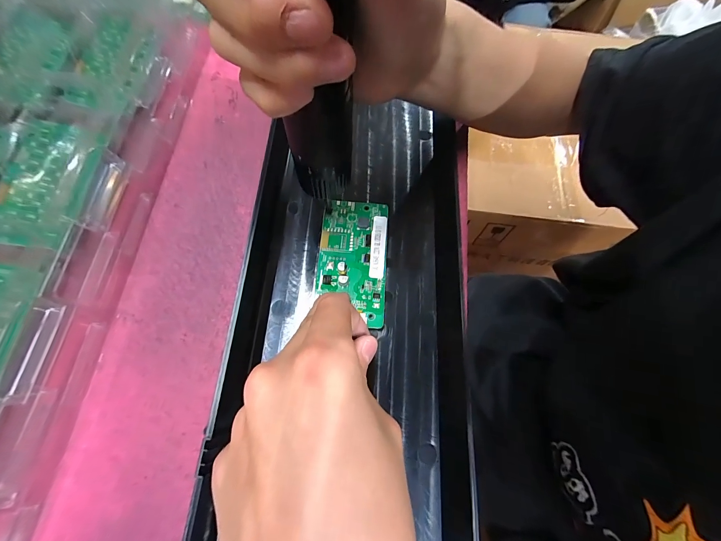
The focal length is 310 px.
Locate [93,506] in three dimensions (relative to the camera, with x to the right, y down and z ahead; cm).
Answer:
(-14.7, 13.0, 17.1)

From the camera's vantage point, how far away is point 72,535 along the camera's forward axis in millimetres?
166

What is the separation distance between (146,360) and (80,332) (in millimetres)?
49

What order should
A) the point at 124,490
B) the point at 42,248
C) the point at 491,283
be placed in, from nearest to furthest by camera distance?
the point at 124,490
the point at 42,248
the point at 491,283

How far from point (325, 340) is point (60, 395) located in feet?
0.632

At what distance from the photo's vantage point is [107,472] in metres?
0.176

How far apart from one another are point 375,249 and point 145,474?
19.3 cm

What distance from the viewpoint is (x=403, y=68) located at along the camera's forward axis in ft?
0.475

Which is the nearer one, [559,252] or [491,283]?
[491,283]

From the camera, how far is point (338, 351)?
0.115 meters

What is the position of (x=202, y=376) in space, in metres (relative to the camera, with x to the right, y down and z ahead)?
(-0.101, 0.067, 0.198)

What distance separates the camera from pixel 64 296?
19.5 cm

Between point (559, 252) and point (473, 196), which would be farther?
point (559, 252)

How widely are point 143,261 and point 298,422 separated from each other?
0.630ft

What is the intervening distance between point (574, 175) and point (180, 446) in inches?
28.49

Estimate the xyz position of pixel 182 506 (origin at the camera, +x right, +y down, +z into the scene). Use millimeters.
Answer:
(-99, 131, 172)

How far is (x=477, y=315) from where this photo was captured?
1.329ft

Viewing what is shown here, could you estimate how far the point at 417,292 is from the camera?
223mm

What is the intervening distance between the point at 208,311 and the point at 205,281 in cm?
2.2

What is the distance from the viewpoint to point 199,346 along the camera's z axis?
0.204 metres

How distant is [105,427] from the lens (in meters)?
0.185

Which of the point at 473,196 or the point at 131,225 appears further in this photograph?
the point at 473,196

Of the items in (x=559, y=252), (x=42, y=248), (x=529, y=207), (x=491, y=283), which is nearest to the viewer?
(x=42, y=248)
